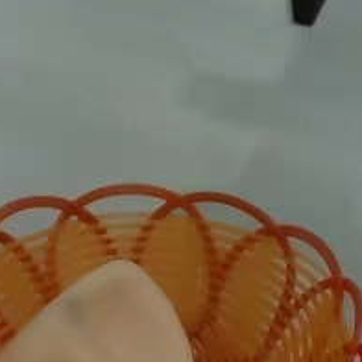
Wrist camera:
(1) Given 0.9 meters, is the spot at (301, 76) nearer the camera than that? (yes/no)
Solution: yes
(2) Which has the lower depth value, the spot at (320, 157) or the spot at (80, 8)? Tell me briefly.
Solution: The closer one is the spot at (320, 157).
(3) As seen in the photo, which lies farther from the camera: the spot at (229, 102) or the spot at (76, 172)? Tell me briefly.
Solution: The spot at (229, 102), I'd say.
(4) Distance of the spot at (183, 187) from the lens? Tell me briefly.
Solution: Its depth is about 0.503 meters.
(5) Are the camera and the spot at (146, 56) separated by more than 1 meter? (yes/no)
Solution: no
(6) Work out how far the spot at (183, 187) is from the spot at (146, 56). Tell me briefly.
Solution: Roughly 0.133 meters in a straight line.
